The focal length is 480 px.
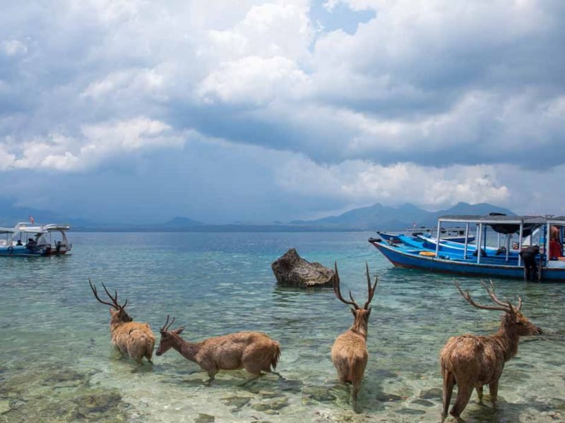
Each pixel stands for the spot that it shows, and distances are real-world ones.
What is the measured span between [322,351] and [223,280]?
2056cm

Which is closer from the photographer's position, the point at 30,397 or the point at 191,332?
the point at 30,397

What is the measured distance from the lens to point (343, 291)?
87.1ft

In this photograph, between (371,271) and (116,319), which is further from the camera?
(371,271)

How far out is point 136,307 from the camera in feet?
67.8

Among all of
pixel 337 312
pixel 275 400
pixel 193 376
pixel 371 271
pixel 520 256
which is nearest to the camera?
pixel 275 400

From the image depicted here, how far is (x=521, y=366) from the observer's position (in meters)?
10.5

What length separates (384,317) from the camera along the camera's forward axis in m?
17.3

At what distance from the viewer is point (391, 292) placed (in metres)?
25.3

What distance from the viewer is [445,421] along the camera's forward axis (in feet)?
24.0

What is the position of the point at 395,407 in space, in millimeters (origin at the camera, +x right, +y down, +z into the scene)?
(1877, 3279, 8055)

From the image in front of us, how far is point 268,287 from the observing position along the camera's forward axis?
2731 cm

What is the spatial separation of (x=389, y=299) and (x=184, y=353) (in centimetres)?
1425

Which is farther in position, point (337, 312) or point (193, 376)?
point (337, 312)

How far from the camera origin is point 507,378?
375 inches

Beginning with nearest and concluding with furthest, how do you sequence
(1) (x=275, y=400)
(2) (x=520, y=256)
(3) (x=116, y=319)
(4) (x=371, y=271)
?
(1) (x=275, y=400) → (3) (x=116, y=319) → (2) (x=520, y=256) → (4) (x=371, y=271)

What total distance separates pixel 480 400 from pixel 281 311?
11148 mm

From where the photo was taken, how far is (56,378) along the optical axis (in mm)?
9781

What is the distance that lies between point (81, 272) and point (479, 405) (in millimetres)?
36296

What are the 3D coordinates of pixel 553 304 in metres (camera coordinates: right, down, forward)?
(11.27, 3.91, 20.32)

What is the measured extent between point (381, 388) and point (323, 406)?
57.7 inches

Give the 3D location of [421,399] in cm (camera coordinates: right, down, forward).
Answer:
(242, 328, 841)

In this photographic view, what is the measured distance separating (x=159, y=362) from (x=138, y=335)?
0.87 meters
